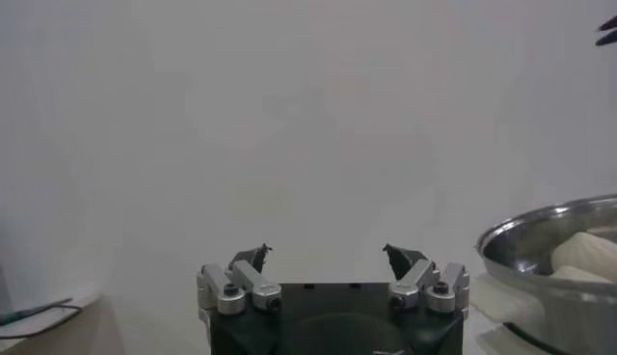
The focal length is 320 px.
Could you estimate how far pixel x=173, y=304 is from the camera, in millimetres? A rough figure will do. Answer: 650
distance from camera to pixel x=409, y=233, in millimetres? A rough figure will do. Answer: 643
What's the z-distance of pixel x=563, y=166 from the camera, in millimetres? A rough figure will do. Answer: 641
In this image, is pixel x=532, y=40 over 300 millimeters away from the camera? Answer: yes
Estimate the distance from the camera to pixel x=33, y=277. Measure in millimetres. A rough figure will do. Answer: 648
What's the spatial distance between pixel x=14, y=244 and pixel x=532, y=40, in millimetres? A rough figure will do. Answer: 1131
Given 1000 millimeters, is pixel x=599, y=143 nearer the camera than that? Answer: yes
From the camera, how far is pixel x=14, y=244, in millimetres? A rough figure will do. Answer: 645
